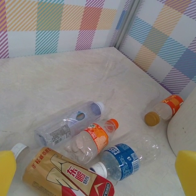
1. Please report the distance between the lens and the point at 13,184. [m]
It's roughly 0.266 metres from the lens.
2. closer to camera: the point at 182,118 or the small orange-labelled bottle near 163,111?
The point at 182,118 is closer.
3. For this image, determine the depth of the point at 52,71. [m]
The depth is 0.515 metres.
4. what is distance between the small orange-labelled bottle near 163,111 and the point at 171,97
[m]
Roughly 0.068 metres in a straight line.
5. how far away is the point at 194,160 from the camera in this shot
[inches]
Roughly 3.1 inches.
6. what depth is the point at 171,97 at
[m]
Roughly 0.522 metres from the viewpoint.
